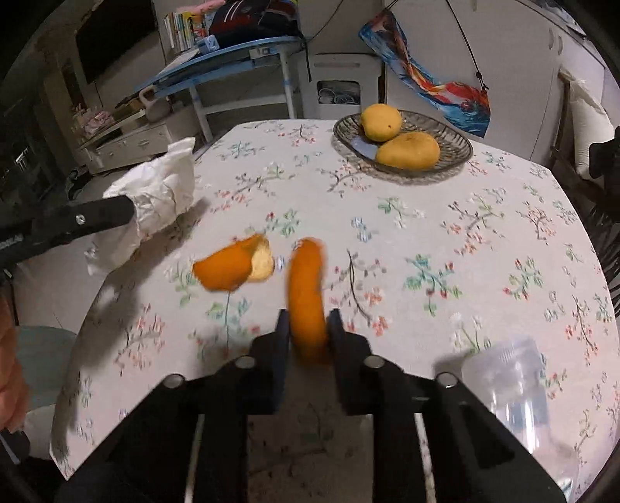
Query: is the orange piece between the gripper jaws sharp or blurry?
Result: It looks blurry.
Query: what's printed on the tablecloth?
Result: It has a floral print of small branches with leaves and blossoms.
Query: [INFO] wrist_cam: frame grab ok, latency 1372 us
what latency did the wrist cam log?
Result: The wrist cam logged a latency of 1372 us.
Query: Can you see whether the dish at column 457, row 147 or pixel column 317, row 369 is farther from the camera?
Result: It's the dish at column 457, row 147.
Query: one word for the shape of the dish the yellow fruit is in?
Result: Round
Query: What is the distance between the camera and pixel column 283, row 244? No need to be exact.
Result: That's 162 mm.
